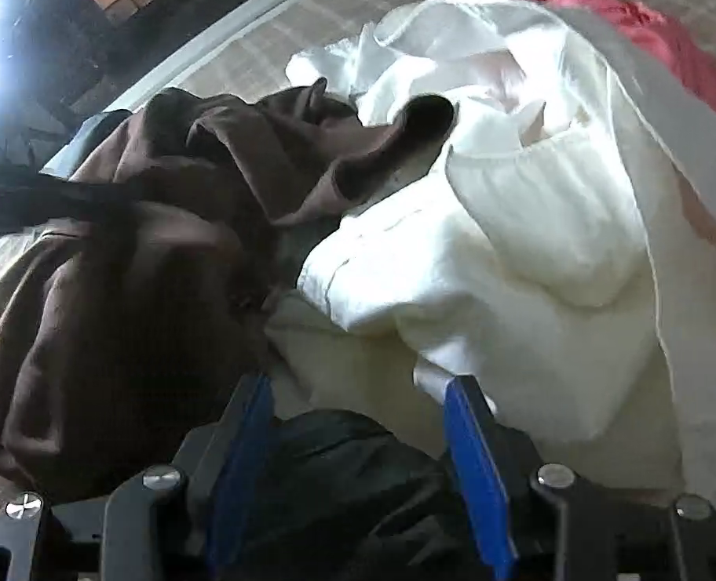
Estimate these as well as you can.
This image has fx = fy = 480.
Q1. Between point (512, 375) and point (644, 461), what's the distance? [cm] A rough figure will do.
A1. 7 centimeters.

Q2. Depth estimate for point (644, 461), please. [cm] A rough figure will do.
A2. 15 centimeters.

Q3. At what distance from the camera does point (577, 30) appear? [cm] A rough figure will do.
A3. 14 centimeters.

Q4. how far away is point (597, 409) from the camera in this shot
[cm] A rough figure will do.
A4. 15 centimeters.

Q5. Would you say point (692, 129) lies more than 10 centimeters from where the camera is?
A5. Yes.

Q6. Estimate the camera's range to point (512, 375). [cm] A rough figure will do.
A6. 15 centimeters.

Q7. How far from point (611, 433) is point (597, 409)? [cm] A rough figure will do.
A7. 2 centimeters.

